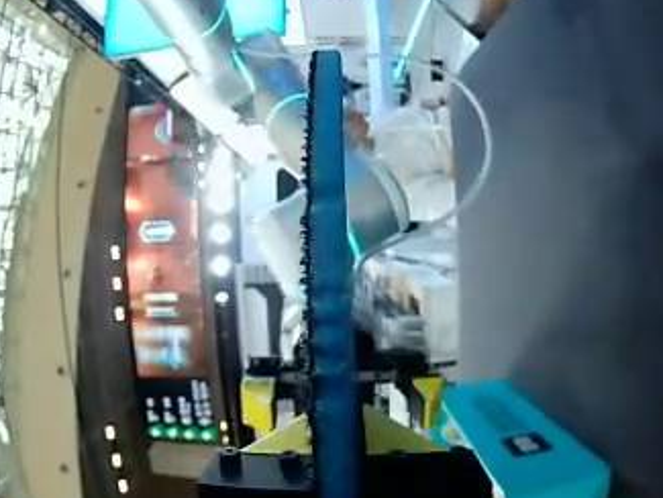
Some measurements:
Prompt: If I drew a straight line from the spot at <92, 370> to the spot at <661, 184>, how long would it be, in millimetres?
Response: 6550

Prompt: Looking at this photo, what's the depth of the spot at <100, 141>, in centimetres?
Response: 536.6

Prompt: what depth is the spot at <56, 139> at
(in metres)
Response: 4.824

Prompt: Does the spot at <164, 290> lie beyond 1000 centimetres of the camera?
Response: No

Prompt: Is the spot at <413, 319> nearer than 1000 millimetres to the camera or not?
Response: No

